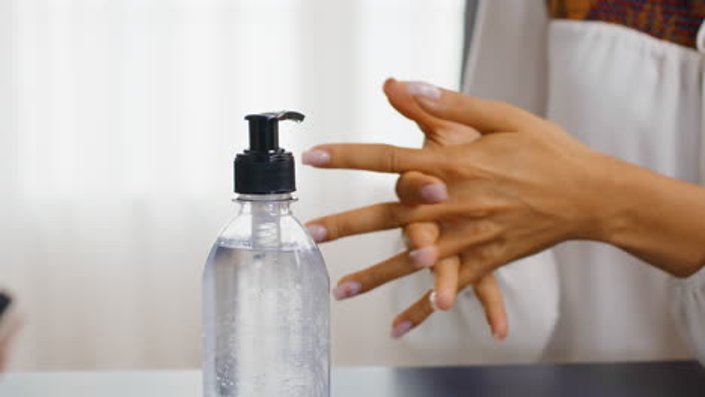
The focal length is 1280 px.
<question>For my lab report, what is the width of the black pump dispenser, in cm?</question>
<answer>Approximately 3.0 cm.</answer>
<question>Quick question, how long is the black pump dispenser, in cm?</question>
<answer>Approximately 4.6 cm.</answer>
